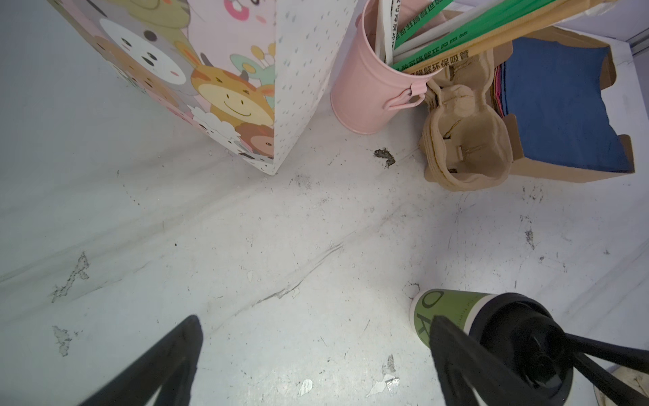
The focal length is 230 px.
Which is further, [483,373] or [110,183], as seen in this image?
[110,183]

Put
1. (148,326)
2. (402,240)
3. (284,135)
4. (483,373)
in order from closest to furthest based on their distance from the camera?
(483,373), (284,135), (148,326), (402,240)

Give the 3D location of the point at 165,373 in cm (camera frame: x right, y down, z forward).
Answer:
(-4.9, 5.2, 7.3)

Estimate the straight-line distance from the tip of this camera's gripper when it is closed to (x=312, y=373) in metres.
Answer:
0.207

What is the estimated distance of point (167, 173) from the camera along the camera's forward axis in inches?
10.24

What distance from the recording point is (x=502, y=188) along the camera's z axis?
0.353 meters

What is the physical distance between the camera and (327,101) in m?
0.315

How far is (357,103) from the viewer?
26.5cm

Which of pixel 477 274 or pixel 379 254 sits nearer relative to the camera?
pixel 379 254

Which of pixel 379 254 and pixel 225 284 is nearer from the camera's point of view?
pixel 225 284

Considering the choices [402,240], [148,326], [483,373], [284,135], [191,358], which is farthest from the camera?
[402,240]

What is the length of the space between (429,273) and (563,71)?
0.379m

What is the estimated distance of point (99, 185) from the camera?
0.245 metres

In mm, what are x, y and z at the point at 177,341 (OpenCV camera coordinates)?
(-49, 46, 79)

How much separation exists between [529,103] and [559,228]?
0.627ft

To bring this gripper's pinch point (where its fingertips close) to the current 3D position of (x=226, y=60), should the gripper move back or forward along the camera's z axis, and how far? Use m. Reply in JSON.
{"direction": "forward", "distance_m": 0.026}

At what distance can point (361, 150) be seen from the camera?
314 millimetres

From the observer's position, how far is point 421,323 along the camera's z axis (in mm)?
264

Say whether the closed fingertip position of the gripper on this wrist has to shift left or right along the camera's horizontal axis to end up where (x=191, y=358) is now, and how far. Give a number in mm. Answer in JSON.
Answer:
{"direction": "left", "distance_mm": 48}

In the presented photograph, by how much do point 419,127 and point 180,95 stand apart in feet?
1.006

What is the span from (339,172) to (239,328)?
206 mm

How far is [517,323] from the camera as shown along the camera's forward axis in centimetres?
17.9

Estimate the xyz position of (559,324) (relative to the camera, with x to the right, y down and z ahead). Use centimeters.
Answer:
(35.3, 16.9, 33.2)

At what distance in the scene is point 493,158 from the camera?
0.294 meters

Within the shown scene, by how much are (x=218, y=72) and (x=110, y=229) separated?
0.217m

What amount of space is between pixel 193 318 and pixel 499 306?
229 mm

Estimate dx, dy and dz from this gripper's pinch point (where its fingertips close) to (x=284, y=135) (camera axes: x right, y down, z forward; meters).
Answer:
(-0.030, -0.105, 0.112)
